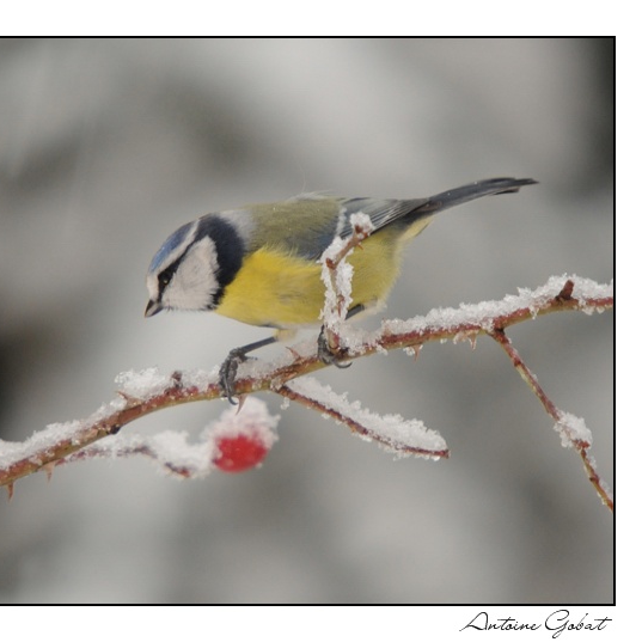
Whats the length of the blue tit near x=288, y=257
Report lengths in mm. Return JSON. -> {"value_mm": 126}
What's the distance from my viewpoint to the blue tit near x=288, y=257, in mm? Return JSON. -> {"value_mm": 380}
Not the length, the width: how wide is the blue tit near x=288, y=257, in mm? Return JSON. -> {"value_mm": 39}
